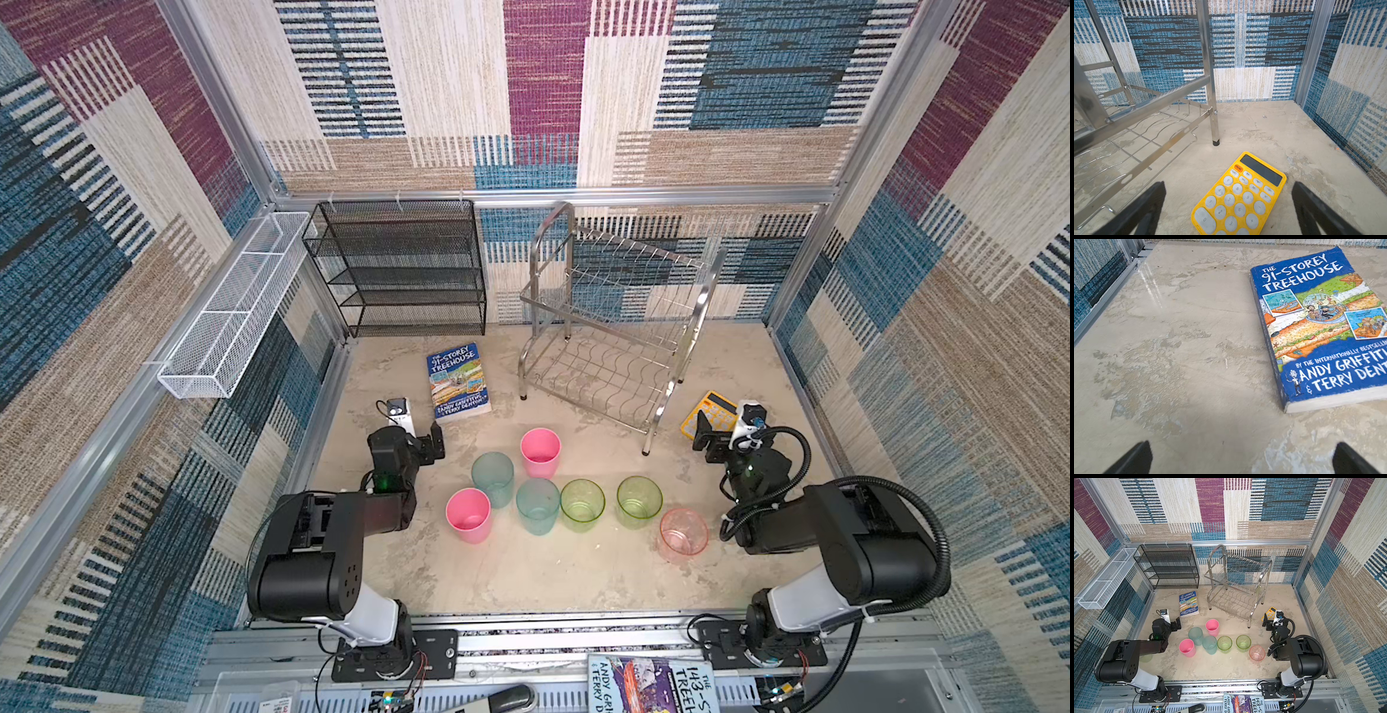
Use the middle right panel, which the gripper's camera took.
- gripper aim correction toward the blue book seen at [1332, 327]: Right 3.9 inches, then up 0.5 inches.
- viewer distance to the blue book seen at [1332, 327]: 7.8 inches.
